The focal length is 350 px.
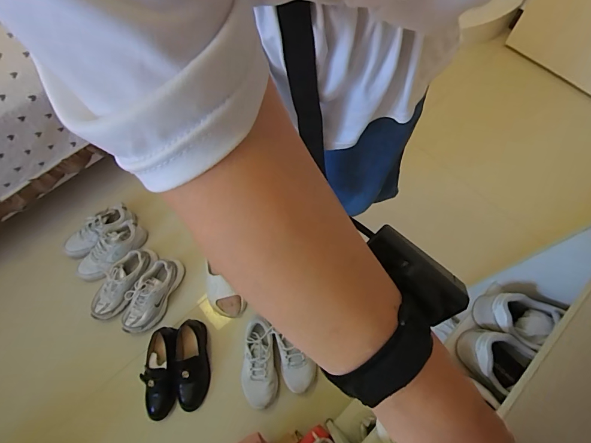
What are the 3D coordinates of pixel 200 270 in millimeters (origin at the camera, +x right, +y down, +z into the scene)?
(-307, 158, 1120)

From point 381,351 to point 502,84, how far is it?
1450mm

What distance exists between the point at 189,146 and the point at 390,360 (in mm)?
138

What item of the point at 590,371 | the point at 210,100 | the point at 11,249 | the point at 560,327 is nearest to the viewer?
the point at 210,100

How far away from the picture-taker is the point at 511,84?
127.8 centimetres

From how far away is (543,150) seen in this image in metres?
1.197

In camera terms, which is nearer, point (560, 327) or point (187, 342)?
point (560, 327)

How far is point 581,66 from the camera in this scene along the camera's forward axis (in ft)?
3.817

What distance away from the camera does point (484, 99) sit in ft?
4.319

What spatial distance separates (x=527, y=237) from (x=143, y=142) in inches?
50.00

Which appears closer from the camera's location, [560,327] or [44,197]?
[560,327]

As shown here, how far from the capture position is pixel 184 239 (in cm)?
114.6

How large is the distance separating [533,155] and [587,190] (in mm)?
213

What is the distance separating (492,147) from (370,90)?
109.6 centimetres

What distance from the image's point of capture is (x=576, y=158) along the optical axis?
1118mm

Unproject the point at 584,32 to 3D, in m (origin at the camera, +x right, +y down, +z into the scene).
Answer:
(0.964, -0.632, 1.159)

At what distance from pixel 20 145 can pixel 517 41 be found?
5.385 ft

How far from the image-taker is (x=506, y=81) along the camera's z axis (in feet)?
4.218

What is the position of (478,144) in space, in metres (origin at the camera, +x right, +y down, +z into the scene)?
(0.685, -0.288, 1.304)

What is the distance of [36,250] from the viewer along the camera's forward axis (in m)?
1.088

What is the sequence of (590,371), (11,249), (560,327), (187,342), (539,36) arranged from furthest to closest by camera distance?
(539,36) → (11,249) → (187,342) → (560,327) → (590,371)

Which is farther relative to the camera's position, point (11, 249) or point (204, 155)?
point (11, 249)

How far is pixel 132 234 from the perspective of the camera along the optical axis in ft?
3.586
